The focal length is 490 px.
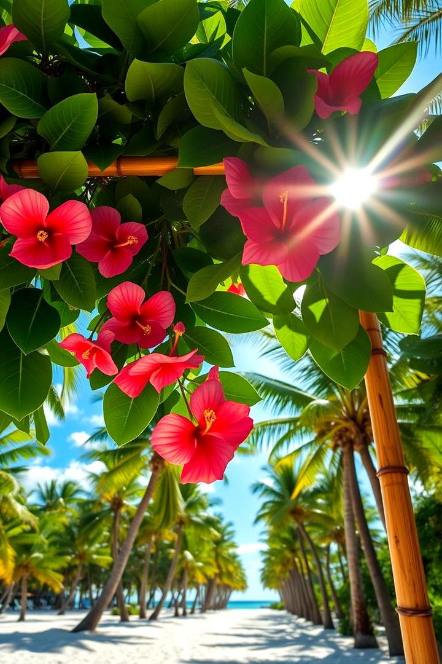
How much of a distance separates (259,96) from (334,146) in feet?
0.32

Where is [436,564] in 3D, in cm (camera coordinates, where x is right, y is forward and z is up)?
(411, 930, -443)

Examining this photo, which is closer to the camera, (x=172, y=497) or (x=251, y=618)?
(x=172, y=497)

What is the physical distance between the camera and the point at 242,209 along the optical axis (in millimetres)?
540

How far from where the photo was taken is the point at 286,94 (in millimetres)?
571

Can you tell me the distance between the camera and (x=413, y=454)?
9.57 m

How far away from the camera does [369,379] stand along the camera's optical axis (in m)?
0.81

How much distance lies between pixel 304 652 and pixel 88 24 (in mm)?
15072

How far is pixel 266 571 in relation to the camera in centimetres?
4191

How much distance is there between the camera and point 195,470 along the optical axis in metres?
0.53

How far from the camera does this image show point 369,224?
0.58m

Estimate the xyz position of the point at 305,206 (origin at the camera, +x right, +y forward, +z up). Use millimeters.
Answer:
(89, 516, 133)

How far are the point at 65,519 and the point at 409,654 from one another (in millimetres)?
29258

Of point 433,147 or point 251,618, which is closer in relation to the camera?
point 433,147

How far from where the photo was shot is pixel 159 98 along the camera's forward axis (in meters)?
0.63

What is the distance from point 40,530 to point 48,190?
92.0 feet

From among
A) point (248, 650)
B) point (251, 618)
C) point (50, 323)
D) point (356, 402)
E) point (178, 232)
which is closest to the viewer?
point (50, 323)

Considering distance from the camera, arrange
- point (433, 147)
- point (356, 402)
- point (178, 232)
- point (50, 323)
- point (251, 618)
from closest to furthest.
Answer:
1. point (433, 147)
2. point (50, 323)
3. point (178, 232)
4. point (356, 402)
5. point (251, 618)

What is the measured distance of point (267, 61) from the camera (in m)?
0.57

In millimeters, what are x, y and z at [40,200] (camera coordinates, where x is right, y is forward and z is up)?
(-191, 517, 139)

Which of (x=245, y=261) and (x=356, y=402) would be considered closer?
(x=245, y=261)

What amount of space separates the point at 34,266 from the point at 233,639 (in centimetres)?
1936

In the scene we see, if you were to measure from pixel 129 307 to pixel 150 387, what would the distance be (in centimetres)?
12
